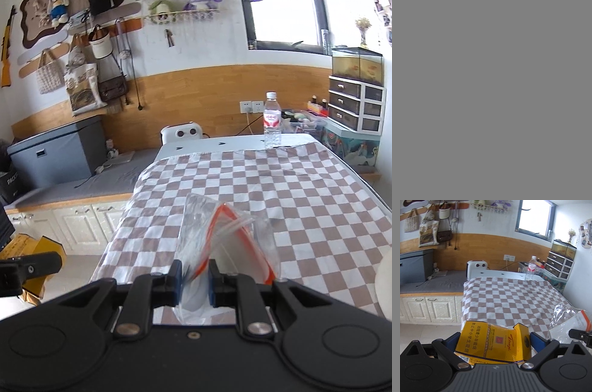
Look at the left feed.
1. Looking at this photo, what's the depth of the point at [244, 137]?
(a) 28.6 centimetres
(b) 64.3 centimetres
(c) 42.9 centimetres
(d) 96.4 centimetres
d
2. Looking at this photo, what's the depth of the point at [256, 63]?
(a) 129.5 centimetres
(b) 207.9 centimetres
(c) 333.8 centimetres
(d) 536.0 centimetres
a
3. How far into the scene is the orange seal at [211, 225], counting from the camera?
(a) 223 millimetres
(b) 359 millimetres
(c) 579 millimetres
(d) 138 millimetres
d
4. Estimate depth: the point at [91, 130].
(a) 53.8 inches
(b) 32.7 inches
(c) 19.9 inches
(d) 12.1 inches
a
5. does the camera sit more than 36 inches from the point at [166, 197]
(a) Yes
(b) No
b
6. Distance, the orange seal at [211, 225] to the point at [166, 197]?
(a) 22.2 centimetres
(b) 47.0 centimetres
b
